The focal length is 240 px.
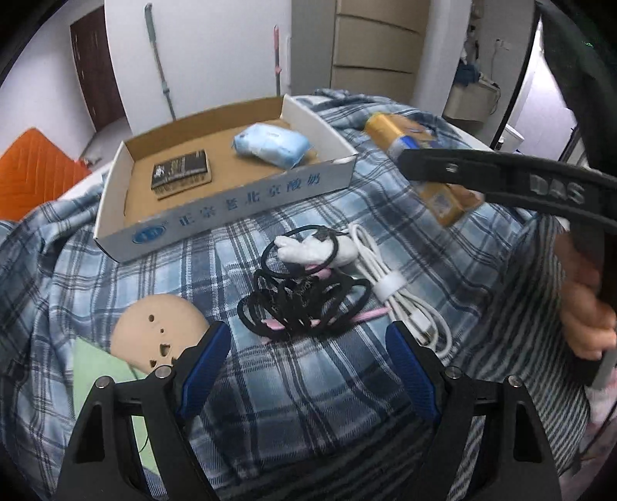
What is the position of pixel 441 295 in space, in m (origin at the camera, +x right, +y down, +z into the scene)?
(0.106, 0.028, 0.166)

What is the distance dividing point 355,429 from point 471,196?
0.151 metres

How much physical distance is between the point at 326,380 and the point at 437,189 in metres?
0.131

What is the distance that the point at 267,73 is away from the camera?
1017 millimetres

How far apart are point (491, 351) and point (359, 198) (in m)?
0.173

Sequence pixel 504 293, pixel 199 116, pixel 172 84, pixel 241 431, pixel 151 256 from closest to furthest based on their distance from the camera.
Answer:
1. pixel 241 431
2. pixel 504 293
3. pixel 151 256
4. pixel 199 116
5. pixel 172 84

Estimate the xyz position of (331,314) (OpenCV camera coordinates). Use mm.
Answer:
(13, 31, 134)

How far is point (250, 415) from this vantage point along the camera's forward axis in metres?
0.117

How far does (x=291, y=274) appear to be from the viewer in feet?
0.478

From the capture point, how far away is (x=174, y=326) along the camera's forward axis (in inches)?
5.10

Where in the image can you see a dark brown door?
[96, 69]

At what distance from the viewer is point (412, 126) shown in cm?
13.9

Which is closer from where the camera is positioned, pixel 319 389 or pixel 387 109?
pixel 319 389

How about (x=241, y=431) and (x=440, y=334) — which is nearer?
(x=241, y=431)

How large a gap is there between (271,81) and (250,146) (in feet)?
4.101

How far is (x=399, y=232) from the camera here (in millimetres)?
199

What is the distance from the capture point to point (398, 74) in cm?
83.8

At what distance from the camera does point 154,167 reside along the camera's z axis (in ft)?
0.682
